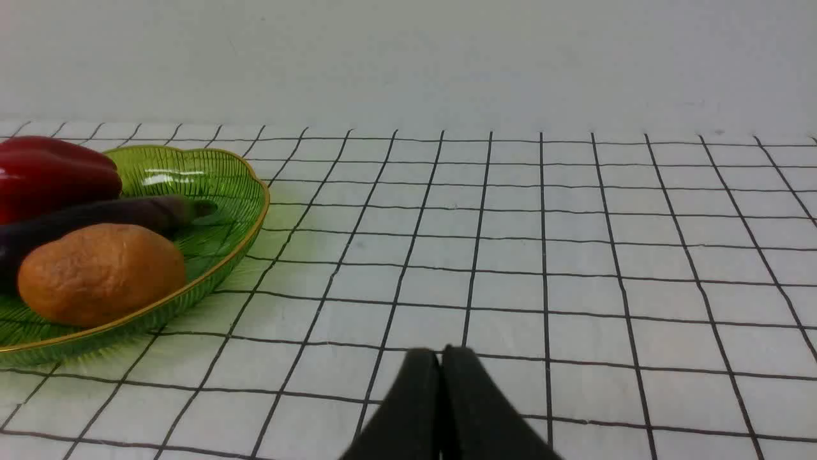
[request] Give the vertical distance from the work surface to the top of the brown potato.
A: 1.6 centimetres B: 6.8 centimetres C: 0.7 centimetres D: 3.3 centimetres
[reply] B: 6.8 centimetres
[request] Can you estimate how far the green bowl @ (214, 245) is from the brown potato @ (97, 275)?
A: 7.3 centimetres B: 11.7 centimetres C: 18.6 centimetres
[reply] B: 11.7 centimetres
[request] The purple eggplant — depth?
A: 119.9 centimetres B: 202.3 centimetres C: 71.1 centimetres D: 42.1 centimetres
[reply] D: 42.1 centimetres
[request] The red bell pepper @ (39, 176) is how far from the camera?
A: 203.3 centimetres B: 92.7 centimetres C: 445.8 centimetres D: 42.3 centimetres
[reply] D: 42.3 centimetres
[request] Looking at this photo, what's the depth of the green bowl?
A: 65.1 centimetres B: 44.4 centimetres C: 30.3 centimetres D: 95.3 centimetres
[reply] B: 44.4 centimetres
